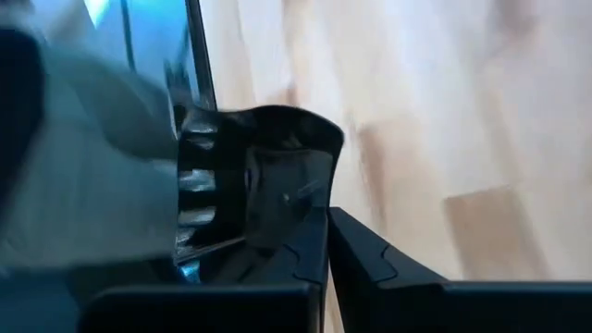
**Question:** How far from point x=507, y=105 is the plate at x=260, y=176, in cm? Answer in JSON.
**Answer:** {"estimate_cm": 14.9}

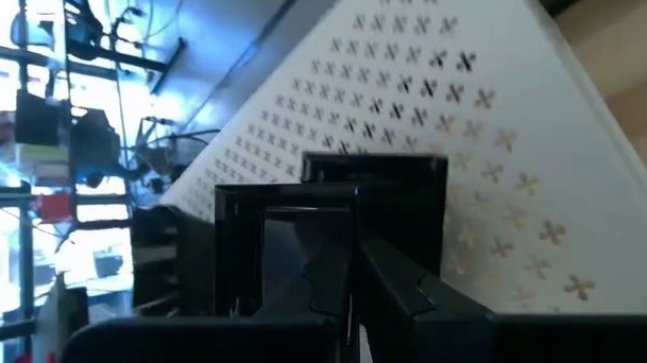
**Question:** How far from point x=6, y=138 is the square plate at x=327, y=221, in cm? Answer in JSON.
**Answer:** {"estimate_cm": 301.4}

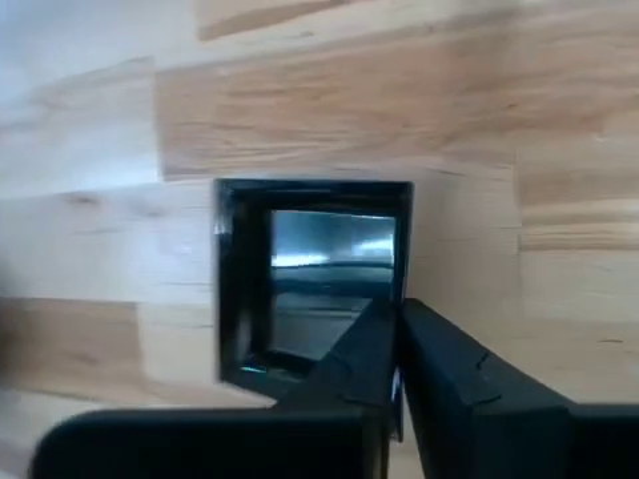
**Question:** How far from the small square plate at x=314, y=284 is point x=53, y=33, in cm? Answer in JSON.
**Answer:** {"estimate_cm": 15.1}

